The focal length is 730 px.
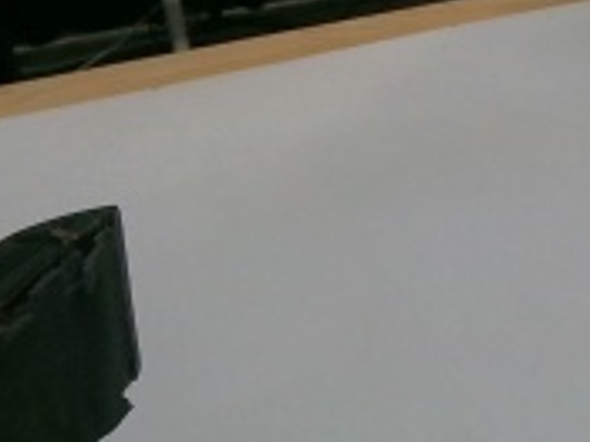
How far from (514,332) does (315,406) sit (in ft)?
0.244

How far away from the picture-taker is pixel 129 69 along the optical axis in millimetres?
513

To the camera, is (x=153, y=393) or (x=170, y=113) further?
(x=170, y=113)

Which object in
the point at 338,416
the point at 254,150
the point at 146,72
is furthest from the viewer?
the point at 146,72

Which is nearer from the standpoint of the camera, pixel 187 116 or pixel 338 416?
pixel 338 416

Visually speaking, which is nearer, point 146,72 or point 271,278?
point 271,278

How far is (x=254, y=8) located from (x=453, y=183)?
2.060m

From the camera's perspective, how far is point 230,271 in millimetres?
299

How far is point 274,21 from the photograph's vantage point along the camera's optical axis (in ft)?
7.258

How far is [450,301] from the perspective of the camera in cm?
26.9

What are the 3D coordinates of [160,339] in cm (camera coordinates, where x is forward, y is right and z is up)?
(27.3, -4.6, -4.2)

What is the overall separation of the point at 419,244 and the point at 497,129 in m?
0.104

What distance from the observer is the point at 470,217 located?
31.0 cm

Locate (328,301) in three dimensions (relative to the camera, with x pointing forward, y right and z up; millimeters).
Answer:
(277, 14, -30)

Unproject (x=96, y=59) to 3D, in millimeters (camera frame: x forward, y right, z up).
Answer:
(2088, -521, 437)

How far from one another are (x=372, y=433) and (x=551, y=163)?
17.5 cm

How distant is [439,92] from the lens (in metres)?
0.411

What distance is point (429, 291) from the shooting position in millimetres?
275

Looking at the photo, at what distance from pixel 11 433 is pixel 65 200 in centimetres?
29.6

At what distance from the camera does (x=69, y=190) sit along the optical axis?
1.194 ft

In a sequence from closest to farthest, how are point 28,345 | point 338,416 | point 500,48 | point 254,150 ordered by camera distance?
point 28,345 → point 338,416 → point 254,150 → point 500,48

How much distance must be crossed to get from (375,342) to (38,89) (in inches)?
12.95

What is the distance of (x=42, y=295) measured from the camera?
77 millimetres
